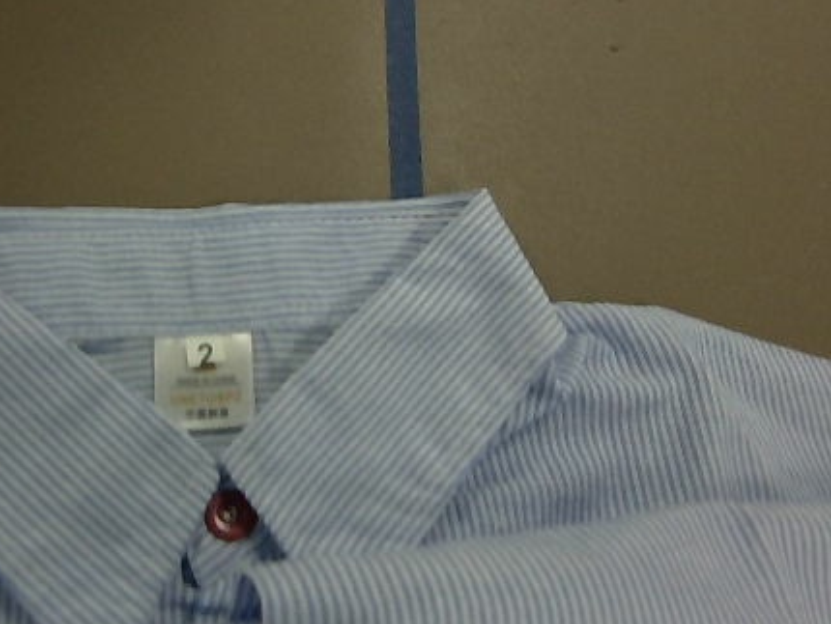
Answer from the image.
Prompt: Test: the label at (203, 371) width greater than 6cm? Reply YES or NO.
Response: NO

